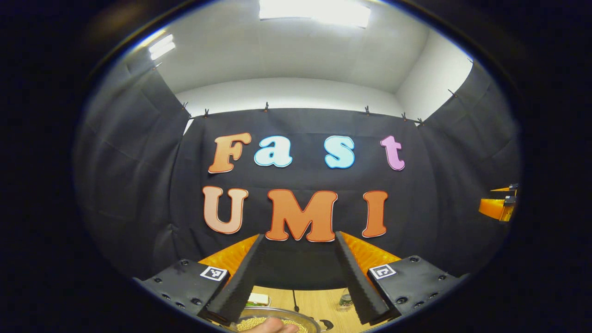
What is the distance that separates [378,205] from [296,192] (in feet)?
1.42

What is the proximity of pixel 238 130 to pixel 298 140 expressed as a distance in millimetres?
411

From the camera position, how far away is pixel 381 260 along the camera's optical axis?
0.08m

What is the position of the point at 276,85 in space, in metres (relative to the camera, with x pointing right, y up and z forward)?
(-0.299, 1.460, 1.965)

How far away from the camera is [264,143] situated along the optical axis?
85.5 centimetres

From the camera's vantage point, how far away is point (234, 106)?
71.67 inches

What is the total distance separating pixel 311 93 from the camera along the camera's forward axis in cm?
194.4

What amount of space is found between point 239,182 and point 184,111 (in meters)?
0.90

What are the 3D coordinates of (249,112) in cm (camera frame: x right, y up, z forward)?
(-34.3, 45.8, 97.6)

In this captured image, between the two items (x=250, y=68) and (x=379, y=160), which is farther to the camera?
(x=250, y=68)

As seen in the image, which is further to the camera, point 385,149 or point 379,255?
point 385,149

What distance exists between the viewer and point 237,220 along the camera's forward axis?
27.38 inches

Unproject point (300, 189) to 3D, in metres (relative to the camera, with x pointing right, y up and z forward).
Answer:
(0.024, -0.122, 0.728)

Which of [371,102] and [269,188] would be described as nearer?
[269,188]

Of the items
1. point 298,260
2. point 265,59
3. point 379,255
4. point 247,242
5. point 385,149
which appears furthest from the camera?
point 265,59

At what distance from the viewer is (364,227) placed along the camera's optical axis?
622 mm

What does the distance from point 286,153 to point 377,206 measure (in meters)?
0.59

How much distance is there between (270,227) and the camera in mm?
685

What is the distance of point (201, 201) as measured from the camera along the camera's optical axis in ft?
2.50

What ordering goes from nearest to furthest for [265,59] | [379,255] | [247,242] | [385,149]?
[379,255] → [247,242] → [385,149] → [265,59]

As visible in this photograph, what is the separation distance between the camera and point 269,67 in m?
1.85

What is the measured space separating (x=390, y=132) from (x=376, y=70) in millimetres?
1835

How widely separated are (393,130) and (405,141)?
127mm
